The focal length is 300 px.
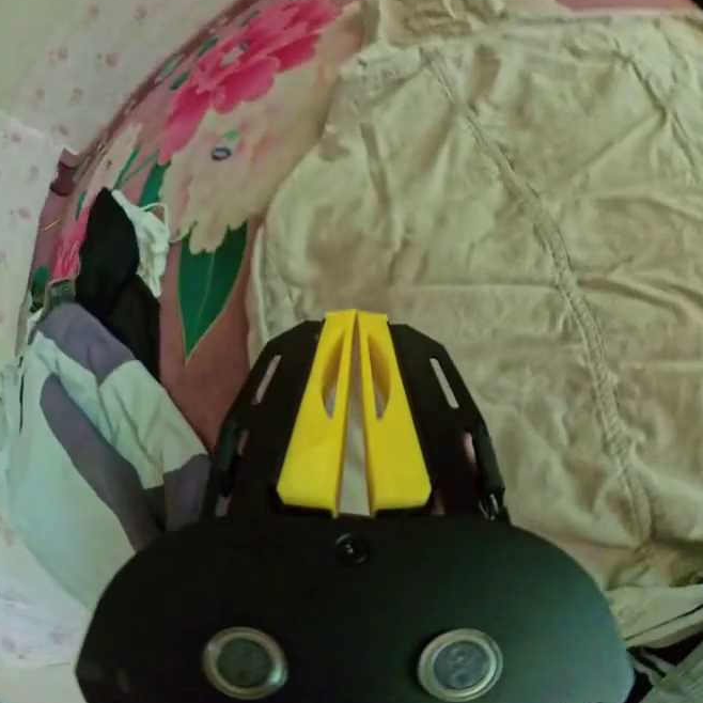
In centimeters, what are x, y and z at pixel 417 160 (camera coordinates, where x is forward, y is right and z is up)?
(23.0, 5.9, 16.9)

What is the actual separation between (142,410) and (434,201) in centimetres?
40.6

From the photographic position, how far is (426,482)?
0.066 m

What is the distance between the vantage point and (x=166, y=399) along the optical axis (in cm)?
33.3

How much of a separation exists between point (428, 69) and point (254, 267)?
11.25 inches

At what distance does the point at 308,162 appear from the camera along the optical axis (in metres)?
0.256

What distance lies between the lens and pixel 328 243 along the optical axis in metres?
0.240

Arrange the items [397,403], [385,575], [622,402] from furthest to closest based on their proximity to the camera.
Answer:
[622,402]
[397,403]
[385,575]

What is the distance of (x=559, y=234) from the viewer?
17.4 centimetres

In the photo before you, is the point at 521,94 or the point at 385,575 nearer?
the point at 385,575

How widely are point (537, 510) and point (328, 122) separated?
0.414m

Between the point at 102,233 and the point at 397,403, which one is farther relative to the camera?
the point at 102,233

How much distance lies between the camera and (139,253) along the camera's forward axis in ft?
1.291

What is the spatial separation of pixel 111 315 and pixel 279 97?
43.1 centimetres

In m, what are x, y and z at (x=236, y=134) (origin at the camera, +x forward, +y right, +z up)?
(0.387, -0.191, 0.348)

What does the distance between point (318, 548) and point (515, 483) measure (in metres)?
0.174

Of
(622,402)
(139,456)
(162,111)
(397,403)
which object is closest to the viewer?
(397,403)

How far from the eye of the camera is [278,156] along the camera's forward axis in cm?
32.9

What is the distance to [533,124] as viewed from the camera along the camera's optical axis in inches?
7.37

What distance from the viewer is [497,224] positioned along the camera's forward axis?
19.5 centimetres

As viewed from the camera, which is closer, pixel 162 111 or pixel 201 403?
pixel 201 403

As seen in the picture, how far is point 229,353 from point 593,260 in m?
0.338

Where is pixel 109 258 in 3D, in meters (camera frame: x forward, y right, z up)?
(0.365, -0.381, 0.135)
